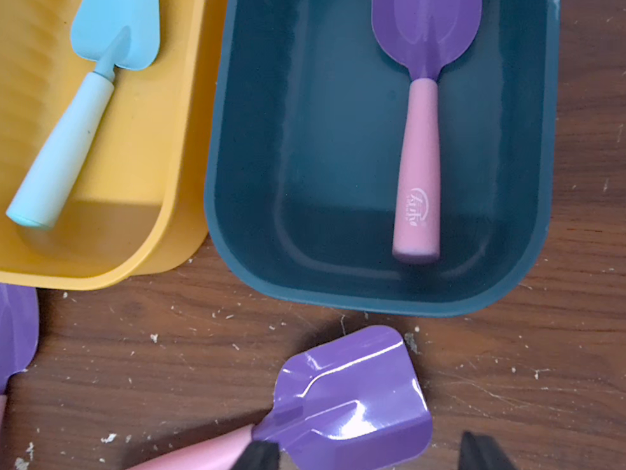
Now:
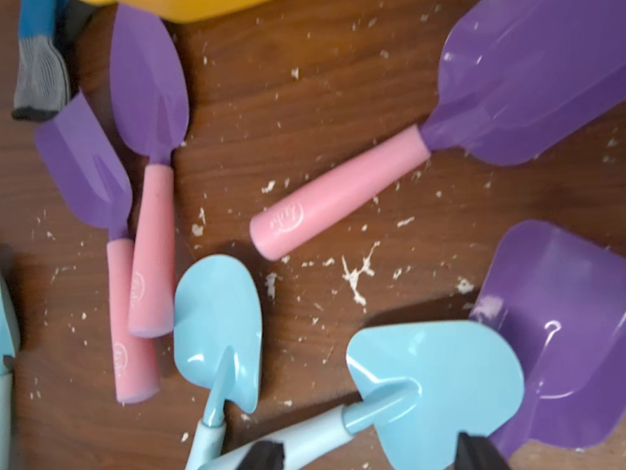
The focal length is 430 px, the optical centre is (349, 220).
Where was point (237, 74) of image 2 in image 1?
[97, 318]
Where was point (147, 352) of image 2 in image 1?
out of view
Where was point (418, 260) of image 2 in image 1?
out of view
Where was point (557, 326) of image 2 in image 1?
out of view
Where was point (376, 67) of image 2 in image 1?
[227, 355]
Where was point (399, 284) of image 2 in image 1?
out of view
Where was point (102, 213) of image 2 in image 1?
out of view
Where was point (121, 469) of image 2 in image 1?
out of view
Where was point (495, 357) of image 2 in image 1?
out of view
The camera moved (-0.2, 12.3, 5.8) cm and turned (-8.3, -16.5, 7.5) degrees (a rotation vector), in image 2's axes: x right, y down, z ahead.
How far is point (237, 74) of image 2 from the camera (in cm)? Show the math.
Match in image 1: (97, 318)
Lens distortion: small, but non-square pixels can throw off triangulation
Estimated depth ≈ 28.1 cm
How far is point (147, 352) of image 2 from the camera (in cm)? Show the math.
Match in image 1: out of view, so can't triangulate
Estimated depth ≈ 29.3 cm
